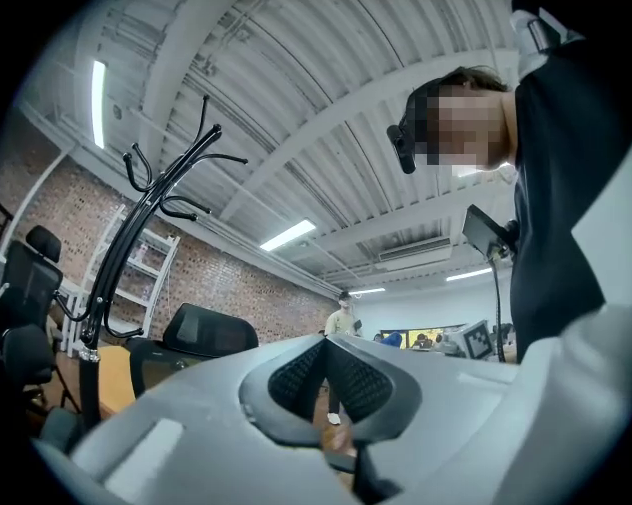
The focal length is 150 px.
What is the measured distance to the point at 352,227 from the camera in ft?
8.31

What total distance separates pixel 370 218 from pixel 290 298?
259.5 centimetres

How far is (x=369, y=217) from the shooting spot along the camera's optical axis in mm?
2285

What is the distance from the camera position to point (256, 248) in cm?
287.2

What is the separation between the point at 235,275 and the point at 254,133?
7.824ft

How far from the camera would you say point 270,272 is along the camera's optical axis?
10.774 ft

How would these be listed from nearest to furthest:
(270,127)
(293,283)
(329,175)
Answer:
(270,127)
(329,175)
(293,283)

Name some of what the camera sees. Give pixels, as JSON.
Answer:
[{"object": "coat rack", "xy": [148, 208]}]

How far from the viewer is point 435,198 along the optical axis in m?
1.75

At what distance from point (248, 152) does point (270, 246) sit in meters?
1.38

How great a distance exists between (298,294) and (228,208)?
8.534 feet

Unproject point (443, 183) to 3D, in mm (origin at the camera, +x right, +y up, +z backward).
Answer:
(1635, 909, -1505)

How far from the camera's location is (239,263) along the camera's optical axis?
2.84 meters

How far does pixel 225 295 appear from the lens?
2.47 meters

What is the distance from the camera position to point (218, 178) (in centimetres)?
183.0

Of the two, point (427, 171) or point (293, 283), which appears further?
point (293, 283)

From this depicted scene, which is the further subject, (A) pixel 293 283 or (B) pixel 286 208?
(A) pixel 293 283

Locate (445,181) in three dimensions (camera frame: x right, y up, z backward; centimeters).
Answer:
(164.4, 92.6, -147.2)
